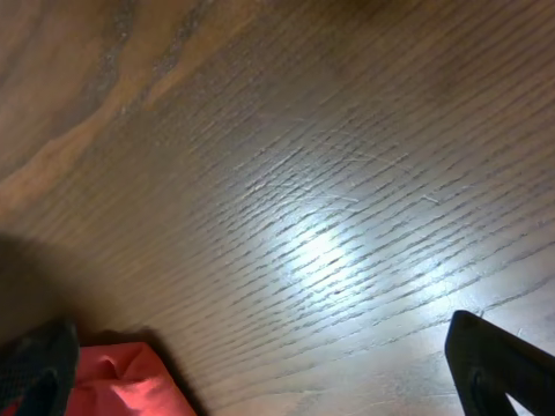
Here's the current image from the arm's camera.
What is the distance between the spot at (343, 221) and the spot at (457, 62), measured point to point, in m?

About 0.075 m.

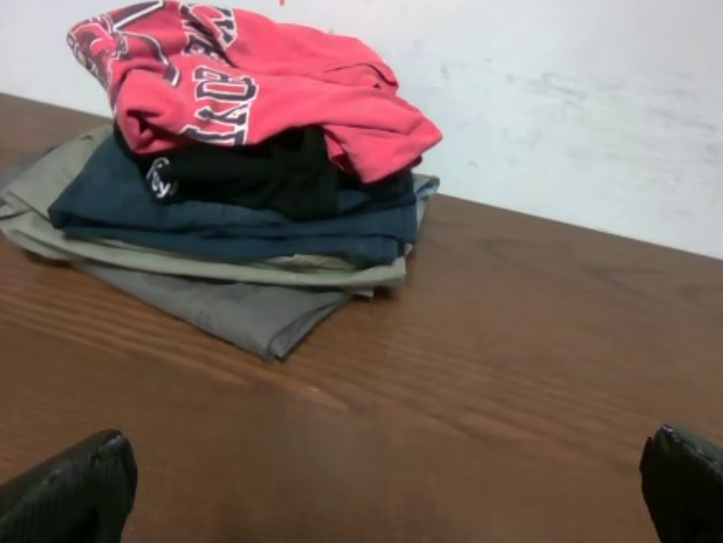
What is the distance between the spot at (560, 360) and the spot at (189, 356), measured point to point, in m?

About 0.258 m.

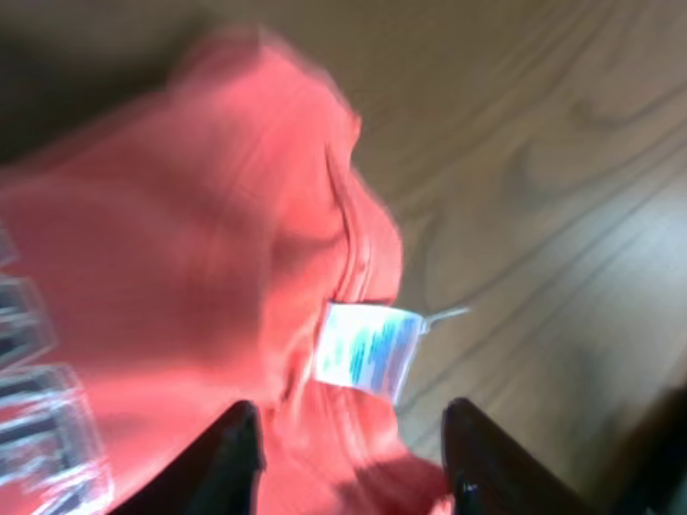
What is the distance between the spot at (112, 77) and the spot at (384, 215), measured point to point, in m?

About 0.130 m.

